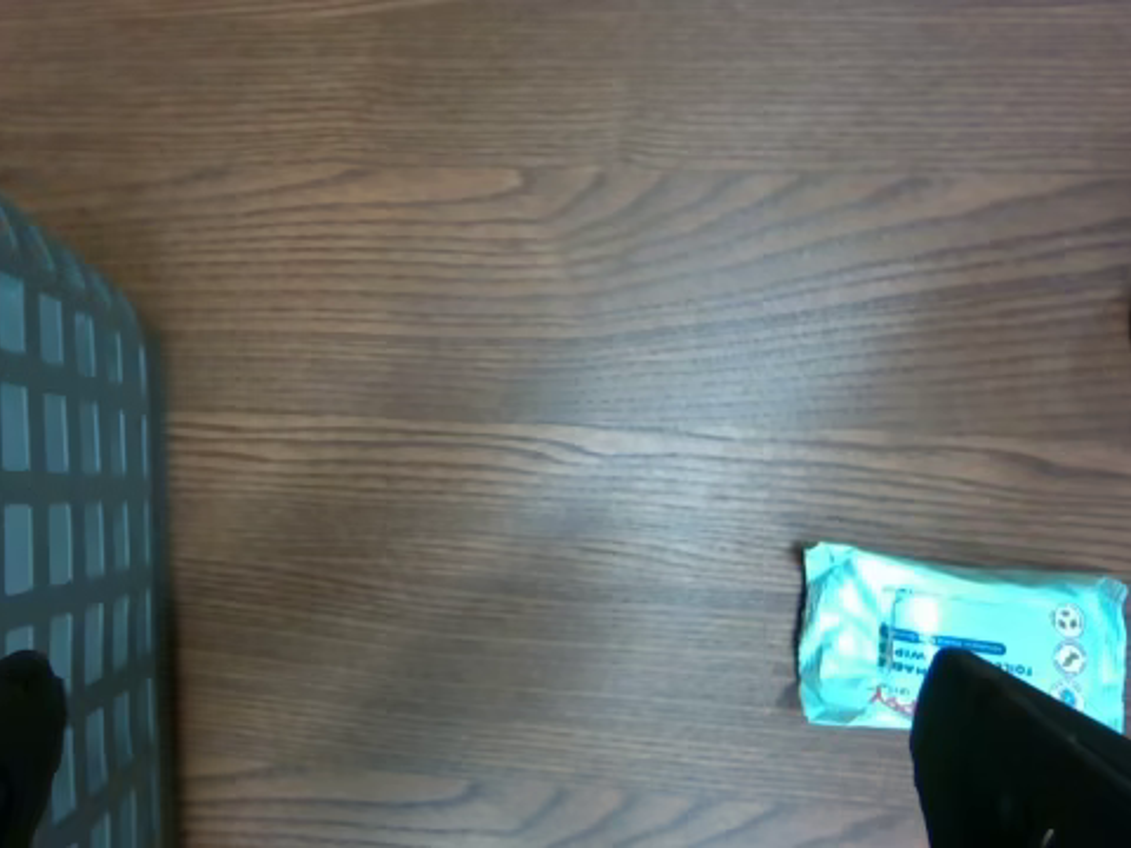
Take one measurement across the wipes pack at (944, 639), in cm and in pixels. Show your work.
Real size ≈ 12.6 cm
Edge pixels: (802, 633), (1125, 648)
Apparent size = sqrt((1125 - 802)^2 + (648 - 633)^2) = 323 px
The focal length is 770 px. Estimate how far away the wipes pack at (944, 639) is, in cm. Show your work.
Depth = focal length * real size / apparent size = 770 * 12.6 / 323 = 30.0 cm
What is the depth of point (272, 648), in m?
0.360
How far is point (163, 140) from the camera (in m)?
0.386
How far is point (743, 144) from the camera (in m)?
0.358
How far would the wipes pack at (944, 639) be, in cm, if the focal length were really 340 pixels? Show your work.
Depth = focal length * real size / apparent size = 340 * 12.6 / 323 = 13.3 cm
